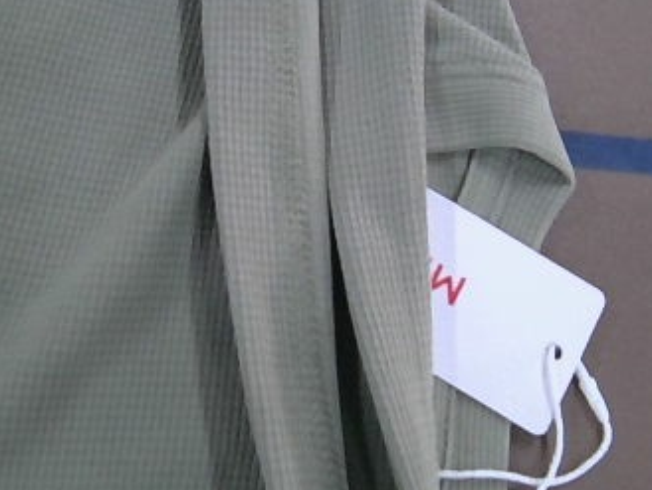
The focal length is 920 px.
What's the 3D distance the point at x=153, y=231 to the point at x=280, y=40 (centimetres)? Just the number.
Answer:
5.8
What's the length of the vector from the point at x=292, y=44 to the point at x=431, y=179 (centimetres)? Just the number.
Answer:
4.9
Find the distance between the point at x=246, y=354 and the camera. In centimetres, please. Just the number.
Answer:
20.5
Find the depth of the point at x=292, y=44. In centimetres, please. Just the number.
Answer:
23.0
How far is the point at x=246, y=354 located from the point at x=595, y=346 (centimetres)? Just the number.
Answer:
8.8
Depth to the point at x=595, y=346, please. In centimetres, please. Just the number.
Answer:
23.1
How far is the point at x=431, y=179 from where the picture was taken (centimetres)? Just the number.
Answer:
23.3
